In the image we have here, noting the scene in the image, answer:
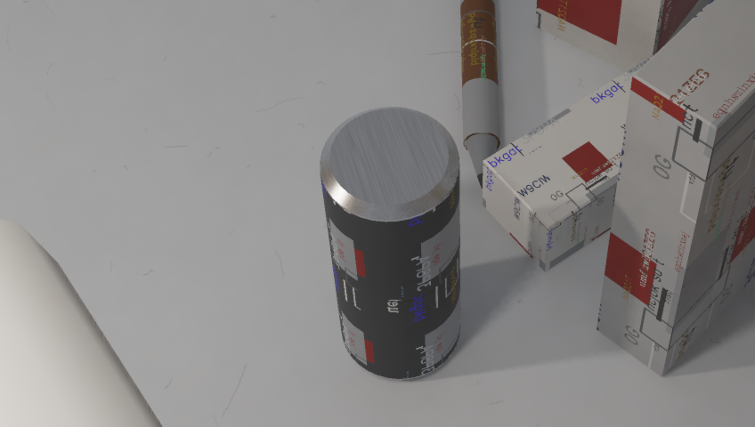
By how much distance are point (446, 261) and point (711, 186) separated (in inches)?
4.39

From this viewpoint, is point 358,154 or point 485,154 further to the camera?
point 485,154

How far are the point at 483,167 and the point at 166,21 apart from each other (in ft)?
0.663

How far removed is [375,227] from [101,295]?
0.188 metres

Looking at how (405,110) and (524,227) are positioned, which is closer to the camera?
(405,110)

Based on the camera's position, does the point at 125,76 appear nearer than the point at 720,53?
No

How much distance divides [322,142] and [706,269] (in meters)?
0.213

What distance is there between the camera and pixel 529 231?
702 millimetres

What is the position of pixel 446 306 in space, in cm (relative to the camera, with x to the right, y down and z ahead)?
(2.9, 3.9, 64.7)

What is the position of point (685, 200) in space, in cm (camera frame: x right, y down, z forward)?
(11.3, -0.5, 57.3)

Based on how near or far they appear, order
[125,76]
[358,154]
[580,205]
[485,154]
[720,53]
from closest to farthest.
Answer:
[720,53], [358,154], [580,205], [485,154], [125,76]

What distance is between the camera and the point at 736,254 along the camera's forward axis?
65.5 centimetres

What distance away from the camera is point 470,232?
72.6 centimetres

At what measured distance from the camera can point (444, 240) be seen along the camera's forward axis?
604 millimetres

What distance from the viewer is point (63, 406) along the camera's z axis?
1.000ft

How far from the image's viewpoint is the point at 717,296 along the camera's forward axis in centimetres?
67.1

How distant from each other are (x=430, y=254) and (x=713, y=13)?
0.140 m

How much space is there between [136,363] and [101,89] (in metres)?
0.160

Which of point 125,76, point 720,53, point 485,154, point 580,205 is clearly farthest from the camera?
point 125,76

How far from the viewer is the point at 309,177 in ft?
2.454

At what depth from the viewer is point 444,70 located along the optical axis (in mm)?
780

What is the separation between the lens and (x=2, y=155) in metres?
0.764

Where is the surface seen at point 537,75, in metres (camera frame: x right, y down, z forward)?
(0.080, -0.069, 0.776)
